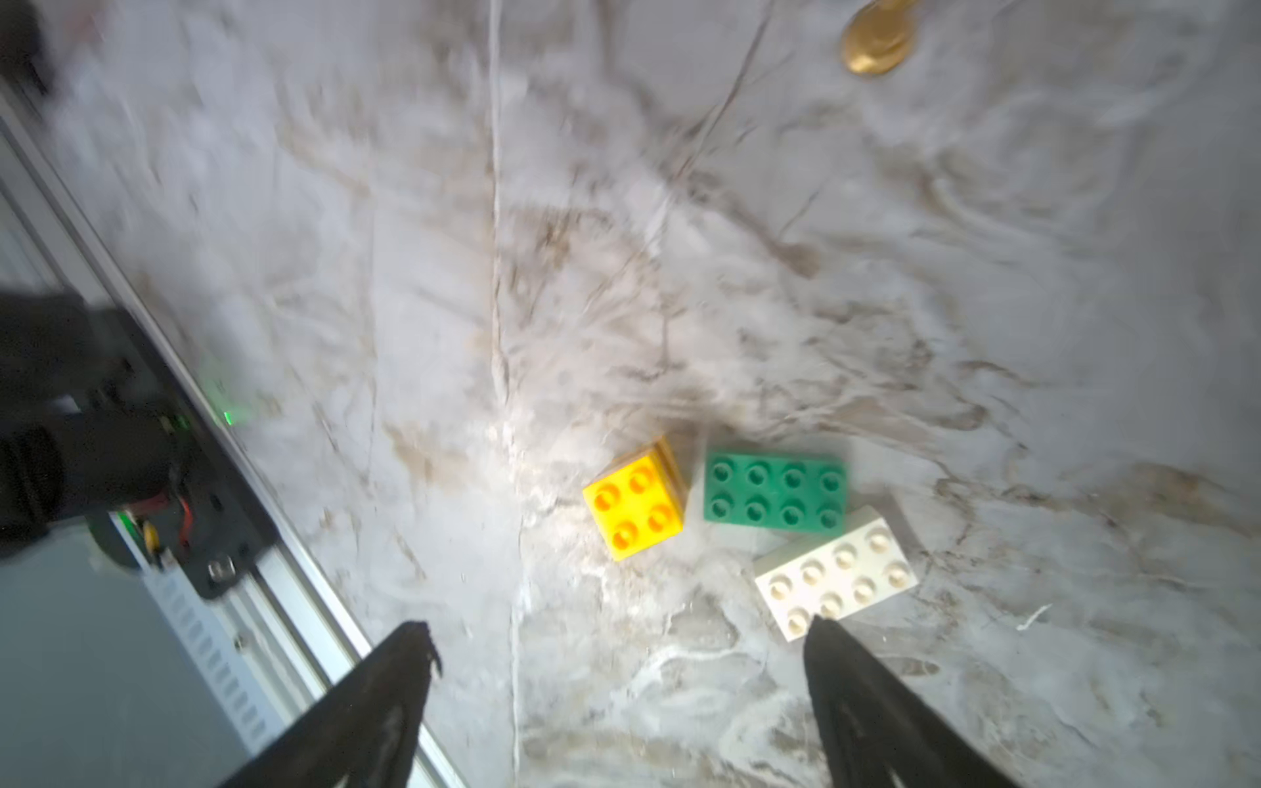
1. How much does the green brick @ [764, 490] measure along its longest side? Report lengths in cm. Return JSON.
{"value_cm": 6.3}
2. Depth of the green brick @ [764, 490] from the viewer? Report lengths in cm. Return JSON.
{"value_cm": 20.8}
